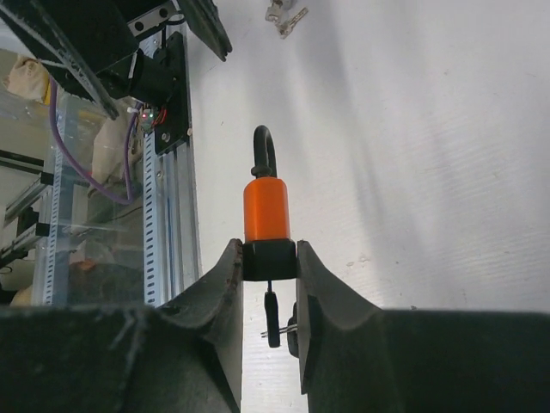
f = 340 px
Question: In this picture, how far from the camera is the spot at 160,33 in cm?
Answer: ~56.4 cm

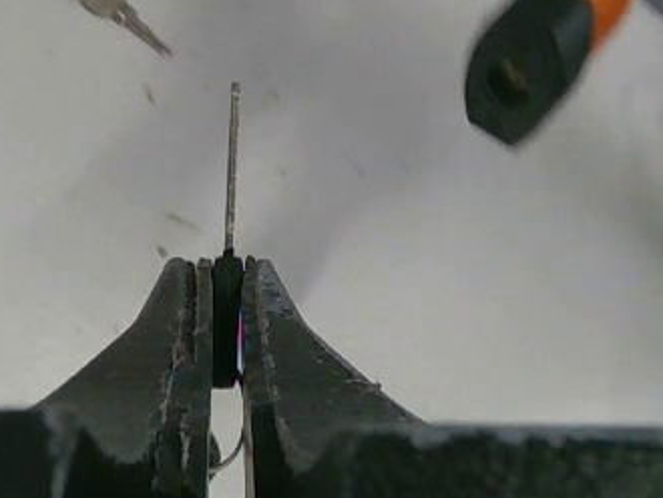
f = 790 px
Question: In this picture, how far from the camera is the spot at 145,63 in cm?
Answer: ~30.8 cm

